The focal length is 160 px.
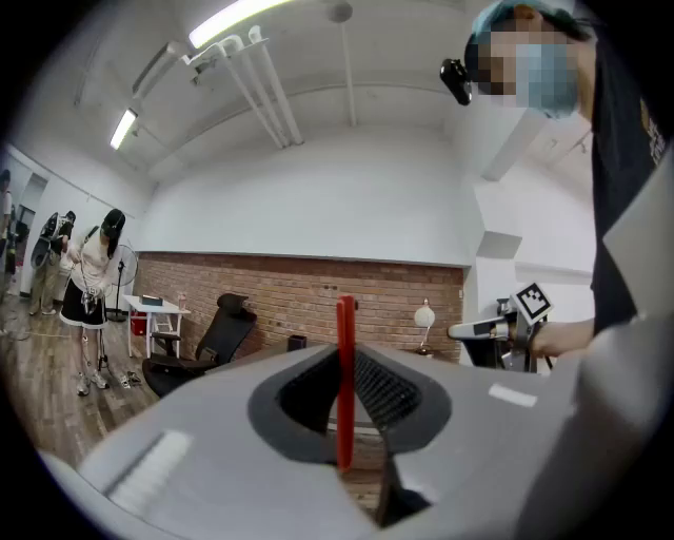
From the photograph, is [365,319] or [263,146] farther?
[263,146]

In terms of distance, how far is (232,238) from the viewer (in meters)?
1.37

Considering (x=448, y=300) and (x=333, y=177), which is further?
(x=333, y=177)

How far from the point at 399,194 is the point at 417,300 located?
87.5 centimetres

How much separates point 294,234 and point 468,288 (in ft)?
4.84

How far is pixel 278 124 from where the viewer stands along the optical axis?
1.28 metres

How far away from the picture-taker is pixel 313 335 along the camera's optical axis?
47.35 inches

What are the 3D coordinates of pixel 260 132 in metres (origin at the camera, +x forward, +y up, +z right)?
(1.588, 1.803, -1.046)

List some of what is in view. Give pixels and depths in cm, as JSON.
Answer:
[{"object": "marker", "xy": [344, 379], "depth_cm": 10.2}]

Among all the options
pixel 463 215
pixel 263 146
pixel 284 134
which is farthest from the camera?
pixel 263 146

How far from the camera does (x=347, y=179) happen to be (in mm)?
1315

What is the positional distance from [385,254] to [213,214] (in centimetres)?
191.3

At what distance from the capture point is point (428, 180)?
3.953 feet

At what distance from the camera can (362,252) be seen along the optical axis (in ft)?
3.79

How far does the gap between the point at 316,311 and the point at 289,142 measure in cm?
189.3

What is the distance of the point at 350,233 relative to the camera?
47.28 inches

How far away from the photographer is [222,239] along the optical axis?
4.559ft

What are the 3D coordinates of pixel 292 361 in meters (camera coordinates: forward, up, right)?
(0.081, -0.054, -0.027)
